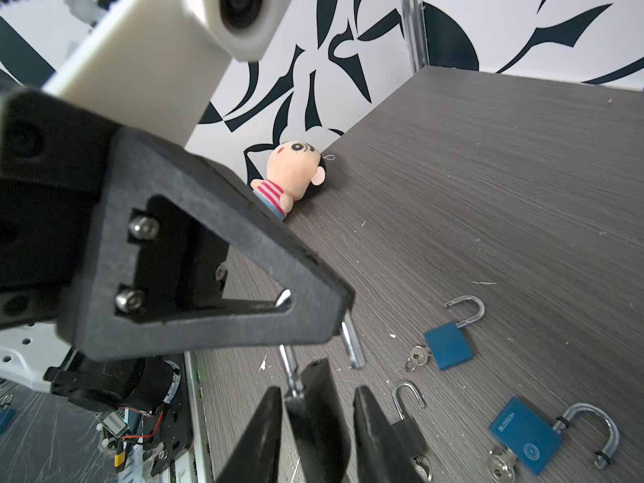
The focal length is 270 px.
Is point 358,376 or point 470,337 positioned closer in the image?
point 470,337

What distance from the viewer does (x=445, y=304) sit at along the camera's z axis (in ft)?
1.014

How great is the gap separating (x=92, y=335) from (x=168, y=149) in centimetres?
5.7

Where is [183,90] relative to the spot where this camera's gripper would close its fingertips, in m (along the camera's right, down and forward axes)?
(-0.049, -0.104, 0.007)

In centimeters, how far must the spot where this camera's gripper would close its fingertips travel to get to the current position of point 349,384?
23.8

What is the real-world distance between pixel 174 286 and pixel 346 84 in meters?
0.663

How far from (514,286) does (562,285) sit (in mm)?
40

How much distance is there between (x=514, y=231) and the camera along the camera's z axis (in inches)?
12.96

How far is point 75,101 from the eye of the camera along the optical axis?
0.257 ft

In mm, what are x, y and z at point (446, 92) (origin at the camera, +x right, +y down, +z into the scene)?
(251, -281, 552)

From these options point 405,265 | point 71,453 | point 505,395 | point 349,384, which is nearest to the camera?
point 505,395

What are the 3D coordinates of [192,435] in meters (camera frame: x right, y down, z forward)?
(-0.168, 0.237, 0.350)

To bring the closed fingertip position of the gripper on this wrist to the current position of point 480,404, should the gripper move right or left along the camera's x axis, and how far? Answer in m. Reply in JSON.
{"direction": "right", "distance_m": 0.148}

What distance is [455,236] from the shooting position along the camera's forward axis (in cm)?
35.9

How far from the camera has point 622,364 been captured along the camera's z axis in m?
0.226

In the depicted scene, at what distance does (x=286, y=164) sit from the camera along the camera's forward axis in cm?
48.1

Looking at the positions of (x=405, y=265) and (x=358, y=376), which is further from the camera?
(x=405, y=265)

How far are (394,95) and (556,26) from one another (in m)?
0.280

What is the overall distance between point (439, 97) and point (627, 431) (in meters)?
0.535

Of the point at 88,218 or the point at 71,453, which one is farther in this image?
the point at 71,453

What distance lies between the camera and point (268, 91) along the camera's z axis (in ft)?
1.873

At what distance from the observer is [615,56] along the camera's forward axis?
40.0 cm

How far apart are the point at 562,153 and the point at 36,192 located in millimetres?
500

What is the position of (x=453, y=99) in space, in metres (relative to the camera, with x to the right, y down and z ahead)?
(0.255, -0.258, 0.531)

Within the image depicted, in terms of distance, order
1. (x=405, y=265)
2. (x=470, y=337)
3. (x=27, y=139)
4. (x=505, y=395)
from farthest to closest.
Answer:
1. (x=405, y=265)
2. (x=470, y=337)
3. (x=505, y=395)
4. (x=27, y=139)

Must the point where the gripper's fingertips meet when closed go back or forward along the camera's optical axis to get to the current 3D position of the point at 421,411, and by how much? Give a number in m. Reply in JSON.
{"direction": "forward", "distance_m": 0.170}

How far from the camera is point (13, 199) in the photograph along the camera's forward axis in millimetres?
66
